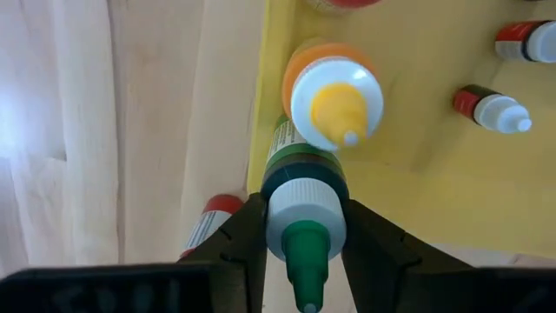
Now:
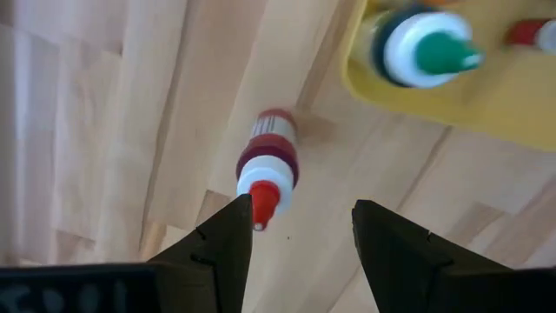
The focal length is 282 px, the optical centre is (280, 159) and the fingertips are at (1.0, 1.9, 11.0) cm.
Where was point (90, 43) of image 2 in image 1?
[36, 153]
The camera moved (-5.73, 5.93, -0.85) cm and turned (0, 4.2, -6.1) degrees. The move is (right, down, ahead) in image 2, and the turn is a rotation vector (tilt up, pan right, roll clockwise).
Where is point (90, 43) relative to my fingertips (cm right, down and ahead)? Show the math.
Match in image 1: (36, 153)
Lens distortion: small
Without the rotation = (36, 153) rotated by (0, -4.2, 6.1) degrees = (0, 124)
Disparity in x = 0 - 90 = -90 px
Pixels from centre = 0 - 280 = -280 px
Depth = (focal length * move right - pixels from centre * move ahead) / disparity = (282 * (-5.73) - (-280) * (-0.85)) / (-90) = (-1615.86 - 238) / (-90) = -1853.86 / (-90) = 20.6 cm
Right of the camera: about -14.0 cm
Down from the camera: about -8.6 cm
From the fingertips = (right, down, depth) - fingertips = (-14.0, -8.6, 20.6) - (1.0, 1.9, 11.0) = (-15.0, -10.5, 9.6) cm
Would closing now pinch that exact spot? no
